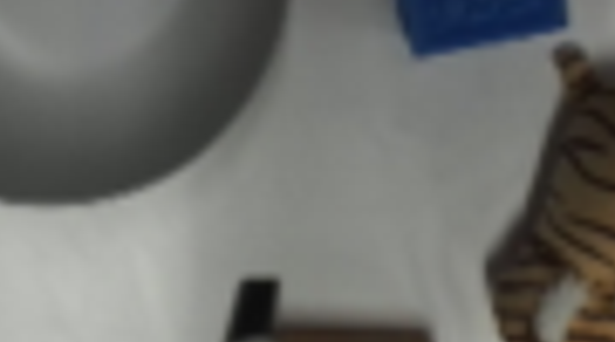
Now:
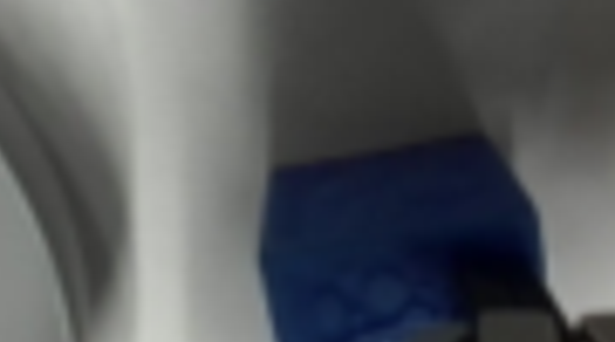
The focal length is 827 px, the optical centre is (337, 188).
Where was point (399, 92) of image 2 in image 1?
out of view
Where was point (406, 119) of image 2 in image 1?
out of view
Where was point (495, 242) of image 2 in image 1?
out of view
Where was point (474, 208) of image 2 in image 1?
out of view
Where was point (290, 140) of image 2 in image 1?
out of view
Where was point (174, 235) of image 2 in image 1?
out of view
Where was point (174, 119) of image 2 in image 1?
out of view
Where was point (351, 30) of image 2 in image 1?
out of view
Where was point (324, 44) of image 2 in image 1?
out of view
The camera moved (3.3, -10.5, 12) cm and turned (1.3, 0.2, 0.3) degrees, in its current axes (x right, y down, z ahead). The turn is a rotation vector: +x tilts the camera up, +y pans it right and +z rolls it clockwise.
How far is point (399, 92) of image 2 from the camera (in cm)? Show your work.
Match in image 1: out of view, so can't triangulate
Depth by eye ≈ 20.6 cm
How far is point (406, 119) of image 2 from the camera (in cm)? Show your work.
Match in image 1: out of view, so can't triangulate
Depth by eye ≈ 20.8 cm
